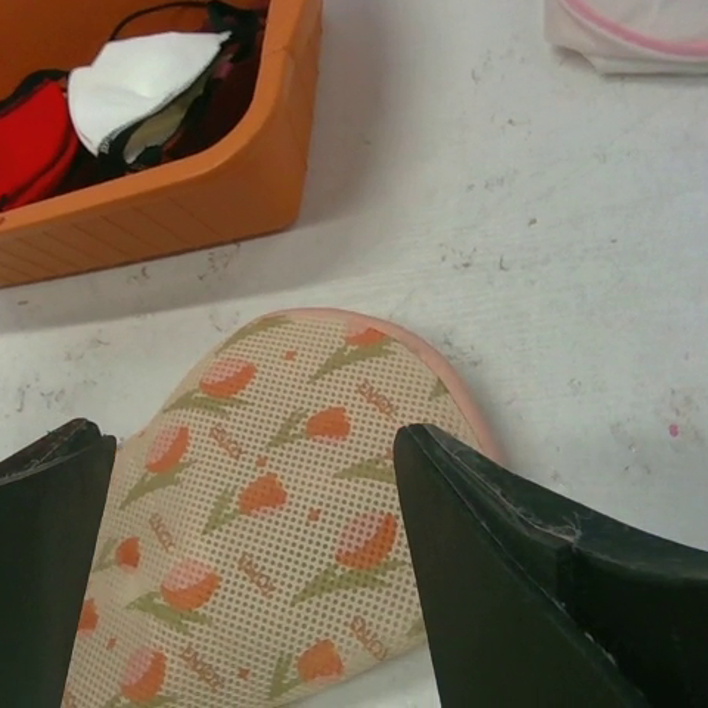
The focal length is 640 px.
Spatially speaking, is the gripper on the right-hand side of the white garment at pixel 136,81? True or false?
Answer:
True.
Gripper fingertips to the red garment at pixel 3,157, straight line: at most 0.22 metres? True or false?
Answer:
False.
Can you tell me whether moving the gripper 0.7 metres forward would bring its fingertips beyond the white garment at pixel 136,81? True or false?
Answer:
True.
